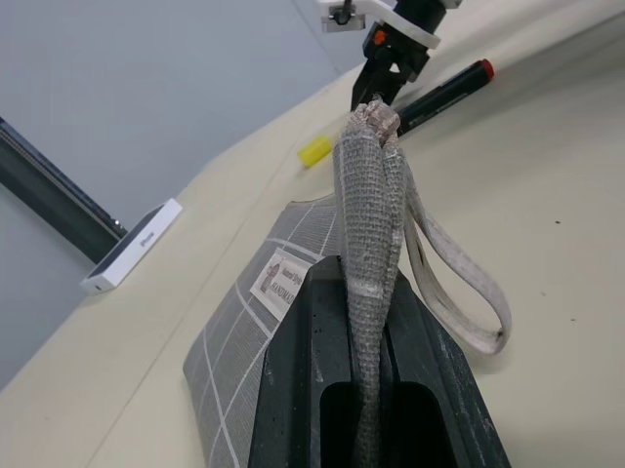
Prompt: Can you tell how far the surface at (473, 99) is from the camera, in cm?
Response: Around 29.2 cm.

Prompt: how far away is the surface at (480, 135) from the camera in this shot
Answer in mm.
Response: 245 mm, roughly.

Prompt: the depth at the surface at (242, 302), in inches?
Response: Looks like 7.9 in.

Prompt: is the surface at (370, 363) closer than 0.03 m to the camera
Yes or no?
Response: no

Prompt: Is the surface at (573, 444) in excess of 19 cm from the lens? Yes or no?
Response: no

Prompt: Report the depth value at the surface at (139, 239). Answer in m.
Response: The camera is 0.594 m from the surface at (139, 239).

